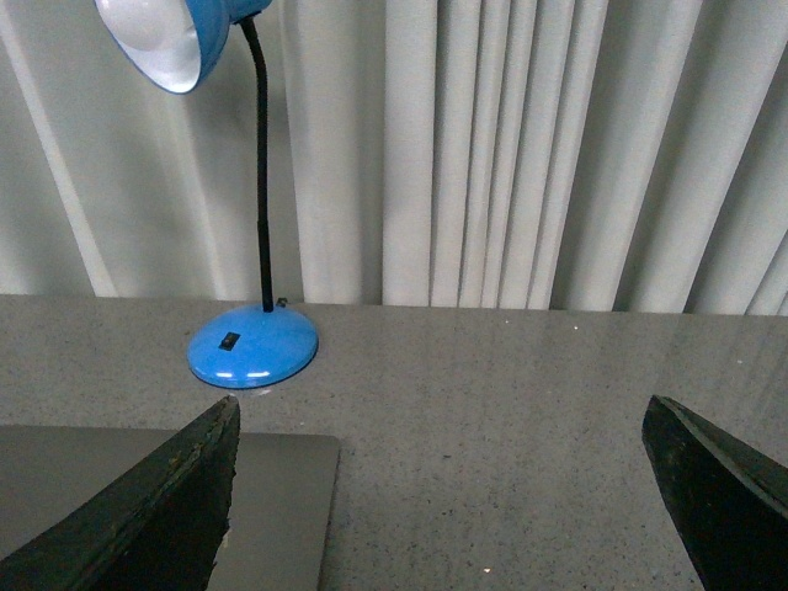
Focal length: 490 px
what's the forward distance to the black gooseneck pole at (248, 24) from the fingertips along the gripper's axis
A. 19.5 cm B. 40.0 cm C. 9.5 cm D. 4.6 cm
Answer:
B
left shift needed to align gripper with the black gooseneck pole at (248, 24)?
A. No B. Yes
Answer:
B
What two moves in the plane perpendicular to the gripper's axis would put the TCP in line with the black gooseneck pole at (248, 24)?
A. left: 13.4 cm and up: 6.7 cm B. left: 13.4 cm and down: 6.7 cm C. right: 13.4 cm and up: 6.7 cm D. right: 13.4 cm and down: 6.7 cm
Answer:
A
